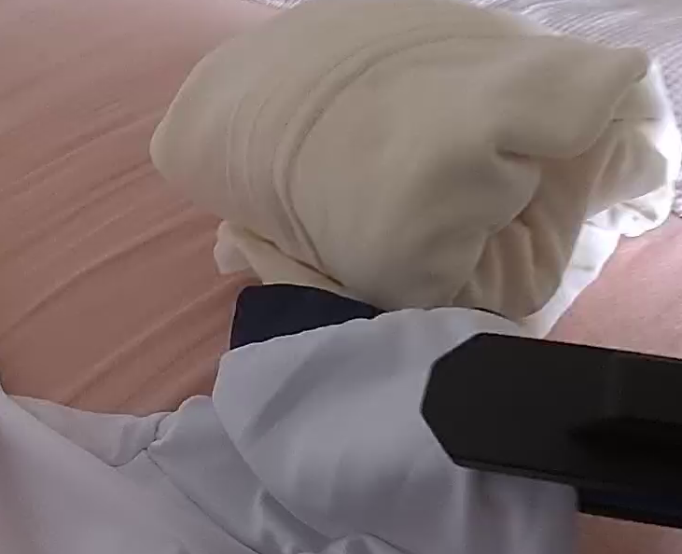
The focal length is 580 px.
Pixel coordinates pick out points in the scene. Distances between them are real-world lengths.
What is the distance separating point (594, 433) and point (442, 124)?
7.9 centimetres

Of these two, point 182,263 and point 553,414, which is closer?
point 553,414

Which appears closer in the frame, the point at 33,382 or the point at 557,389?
the point at 557,389

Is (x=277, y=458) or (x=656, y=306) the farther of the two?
(x=656, y=306)

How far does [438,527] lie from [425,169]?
0.241 feet

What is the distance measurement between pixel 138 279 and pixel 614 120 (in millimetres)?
180

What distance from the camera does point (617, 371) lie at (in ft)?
0.230

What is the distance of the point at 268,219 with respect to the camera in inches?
6.17

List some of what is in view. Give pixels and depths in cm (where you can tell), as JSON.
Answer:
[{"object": "pink bed sheet", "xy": [90, 88], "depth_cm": 36.4}, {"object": "navy cuff", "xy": [295, 311]}]

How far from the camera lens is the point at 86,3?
0.538 m

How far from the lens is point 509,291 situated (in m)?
0.148

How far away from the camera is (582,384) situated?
0.239ft

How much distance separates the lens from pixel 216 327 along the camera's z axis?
20.2cm

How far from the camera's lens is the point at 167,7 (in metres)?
0.492

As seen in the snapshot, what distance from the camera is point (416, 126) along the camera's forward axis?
126mm

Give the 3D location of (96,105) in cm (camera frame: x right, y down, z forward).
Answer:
(-16.2, -11.7, 34.2)

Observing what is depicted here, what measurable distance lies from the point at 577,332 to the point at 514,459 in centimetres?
13.5

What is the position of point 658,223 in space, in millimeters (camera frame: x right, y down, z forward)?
(122, -26, 202)
